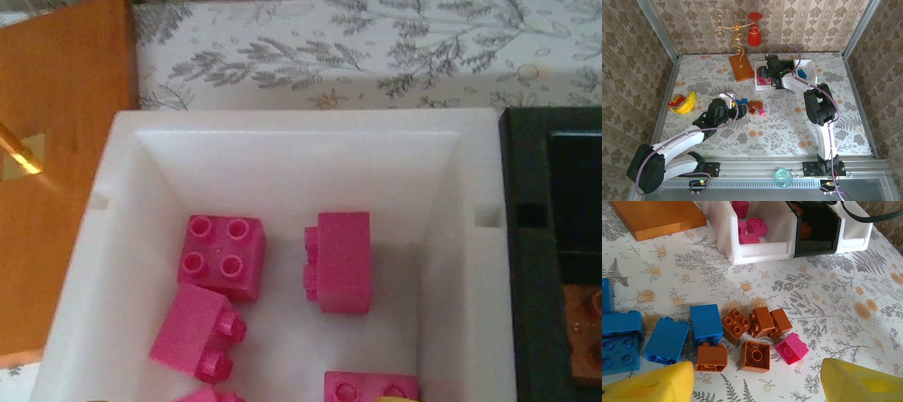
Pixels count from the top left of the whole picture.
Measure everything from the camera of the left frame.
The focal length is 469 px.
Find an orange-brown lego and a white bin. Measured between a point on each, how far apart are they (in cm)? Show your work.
Orange-brown lego: at (593, 335), depth ≈ 15.3 cm
White bin: at (293, 132), depth ≈ 14.5 cm
Gap in the image plane ≈ 11.9 cm
Depth gap = 15.3 - 14.5 = 0.8 cm
Straight-line distance = sqrt(gap in the image plane^2 + depth gap^2) = sqrt(11.9^2 + 0.8^2) = 11.9 cm
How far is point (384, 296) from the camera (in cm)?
19.3
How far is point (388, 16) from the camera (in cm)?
25.5
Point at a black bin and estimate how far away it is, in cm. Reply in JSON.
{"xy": [557, 160], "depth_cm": 13.2}
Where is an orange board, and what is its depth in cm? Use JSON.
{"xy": [6, 197], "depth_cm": 23.7}
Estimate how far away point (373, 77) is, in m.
0.241
